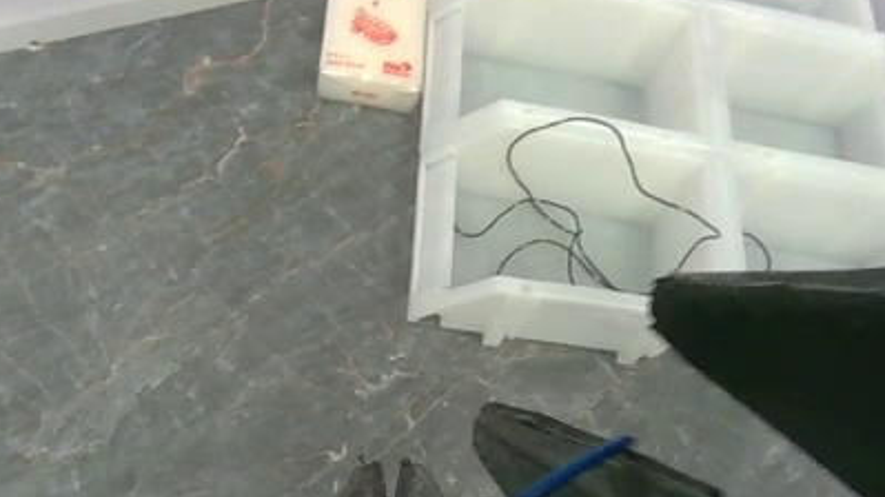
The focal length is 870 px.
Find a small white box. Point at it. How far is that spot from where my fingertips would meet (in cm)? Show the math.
Where the fingertips would meet: at (390, 491), depth ≈ 14.9 cm
Small white box: at (373, 41), depth ≈ 58.7 cm
Forward = object depth − fingertip depth = 58.7 − 14.9 = 43.8 cm
Right of the fingertips ≈ -1.8 cm
Down from the fingertips ≈ -24.7 cm
Distance = √(forward² + right² + down²) = √(43.8² + (-1.8)² + (-24.7)²) = 50.3 cm
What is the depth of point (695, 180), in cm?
54.3
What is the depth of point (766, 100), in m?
0.655
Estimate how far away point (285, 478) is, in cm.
49.3
